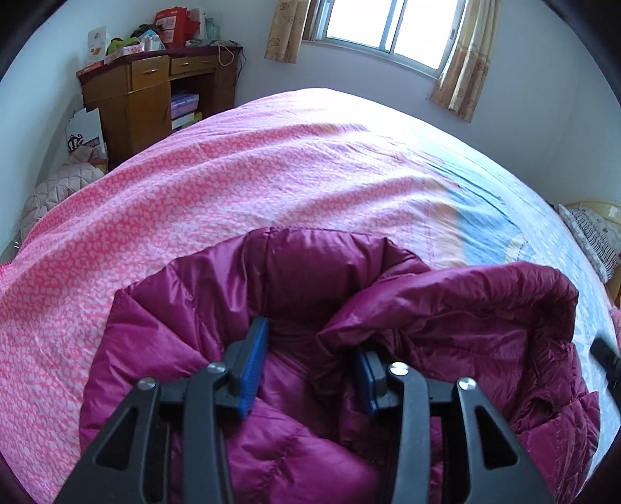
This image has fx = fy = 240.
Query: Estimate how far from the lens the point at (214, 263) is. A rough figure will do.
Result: approximately 10 centimeters
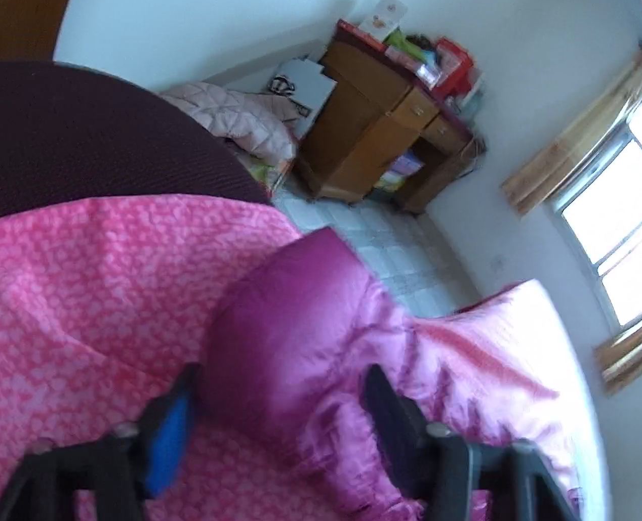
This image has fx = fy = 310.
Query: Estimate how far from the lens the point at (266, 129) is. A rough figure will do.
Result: approximately 107 centimeters
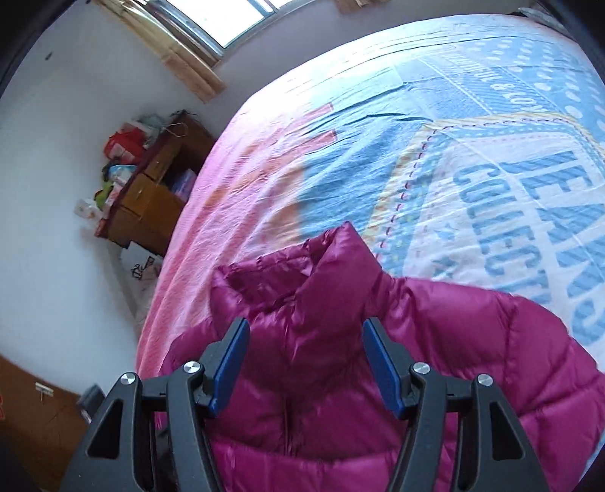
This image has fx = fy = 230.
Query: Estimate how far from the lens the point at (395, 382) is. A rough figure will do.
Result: approximately 7 centimeters
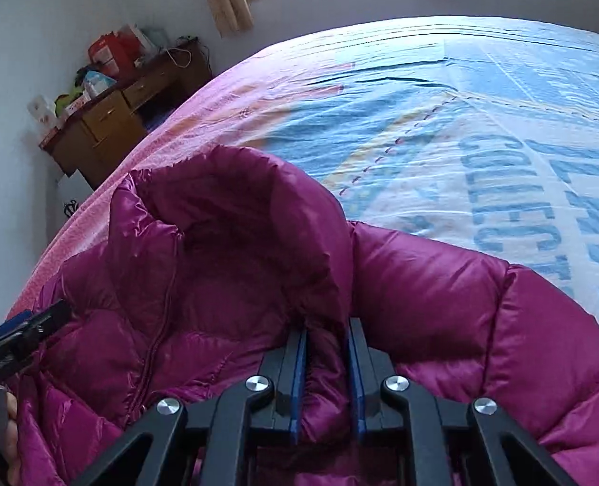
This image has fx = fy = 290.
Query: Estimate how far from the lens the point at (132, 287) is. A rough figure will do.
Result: approximately 15 centimeters
